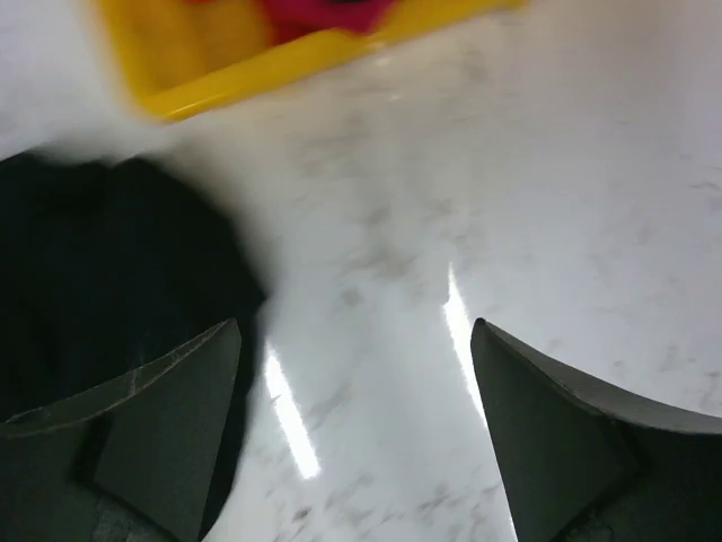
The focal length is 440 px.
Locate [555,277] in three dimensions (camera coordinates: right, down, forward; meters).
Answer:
(0.110, 0.003, 0.245)

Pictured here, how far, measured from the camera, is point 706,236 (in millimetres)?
237

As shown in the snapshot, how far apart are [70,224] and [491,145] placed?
0.241 m

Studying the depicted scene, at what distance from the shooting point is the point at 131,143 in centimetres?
24.6

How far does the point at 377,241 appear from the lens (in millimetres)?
248

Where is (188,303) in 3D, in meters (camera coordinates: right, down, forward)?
(-0.097, 0.018, 0.251)

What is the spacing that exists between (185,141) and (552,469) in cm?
23.4

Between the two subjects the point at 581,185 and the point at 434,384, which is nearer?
the point at 581,185

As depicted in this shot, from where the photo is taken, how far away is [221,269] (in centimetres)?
25.3

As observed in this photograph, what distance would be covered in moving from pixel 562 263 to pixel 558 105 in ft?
0.276

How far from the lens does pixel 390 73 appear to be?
0.231m

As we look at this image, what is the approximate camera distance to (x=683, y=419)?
7.0cm

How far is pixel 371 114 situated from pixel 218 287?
0.129 metres

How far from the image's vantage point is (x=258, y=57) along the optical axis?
177mm

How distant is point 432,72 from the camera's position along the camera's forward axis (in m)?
0.229

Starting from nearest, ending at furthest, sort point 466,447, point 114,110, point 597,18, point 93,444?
point 93,444 < point 597,18 < point 114,110 < point 466,447

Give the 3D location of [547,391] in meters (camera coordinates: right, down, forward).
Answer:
(0.039, 0.025, 0.091)

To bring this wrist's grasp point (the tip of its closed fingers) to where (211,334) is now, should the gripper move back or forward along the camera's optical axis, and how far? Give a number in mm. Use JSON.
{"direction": "back", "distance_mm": 19}

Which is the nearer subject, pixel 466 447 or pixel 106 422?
pixel 106 422

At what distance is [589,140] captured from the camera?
23.1 centimetres

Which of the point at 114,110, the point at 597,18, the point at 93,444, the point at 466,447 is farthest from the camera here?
the point at 466,447

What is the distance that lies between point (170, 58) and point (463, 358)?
0.231 m

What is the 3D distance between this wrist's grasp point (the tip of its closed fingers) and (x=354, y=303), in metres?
0.106

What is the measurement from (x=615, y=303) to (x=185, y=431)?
23.4cm

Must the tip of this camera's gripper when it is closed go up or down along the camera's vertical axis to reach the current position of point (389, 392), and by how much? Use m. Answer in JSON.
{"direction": "down", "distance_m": 0.051}

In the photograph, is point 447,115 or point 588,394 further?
point 447,115

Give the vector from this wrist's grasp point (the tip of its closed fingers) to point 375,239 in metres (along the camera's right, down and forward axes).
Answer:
(0.011, -0.039, 0.099)
